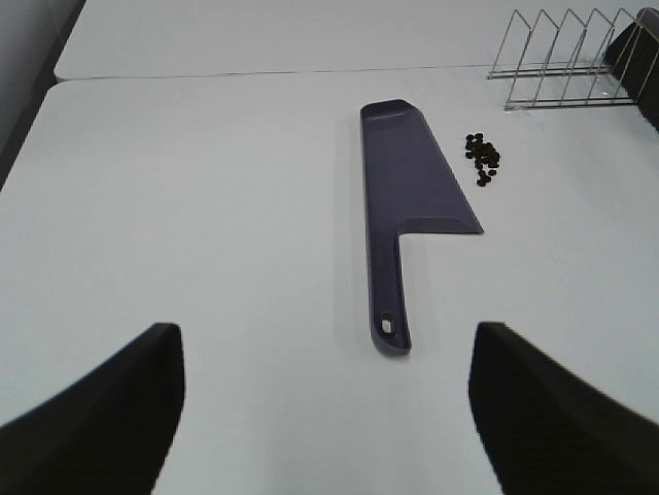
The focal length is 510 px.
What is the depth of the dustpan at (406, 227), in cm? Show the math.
Actual size ≈ 10.8 cm
Opposite edges: (365, 229), (479, 224)
Apparent size = √((479 − 365)² + (229 − 224)²) = 114 px
Depth = focal length × actual size ÷ apparent size = 510 × 10.8 ÷ 114 = 48.3 cm
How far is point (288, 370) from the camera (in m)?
0.38
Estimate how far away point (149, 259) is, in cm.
44.8
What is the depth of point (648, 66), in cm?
58.0
